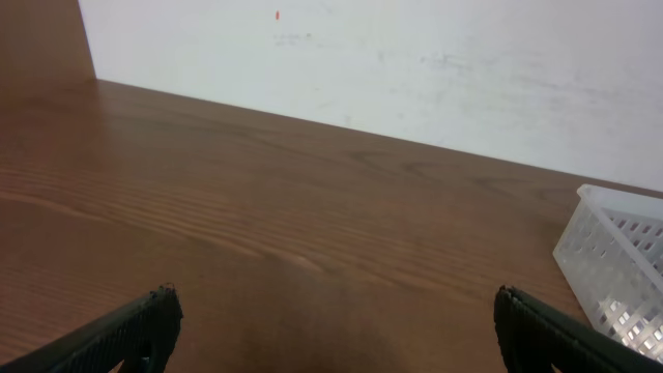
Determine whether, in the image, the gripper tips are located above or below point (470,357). above
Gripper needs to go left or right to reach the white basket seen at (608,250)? right
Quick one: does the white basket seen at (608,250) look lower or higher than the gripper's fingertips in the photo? higher
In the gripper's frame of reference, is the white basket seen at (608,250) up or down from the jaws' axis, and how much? down 4 in
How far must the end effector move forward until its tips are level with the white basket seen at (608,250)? 7 in
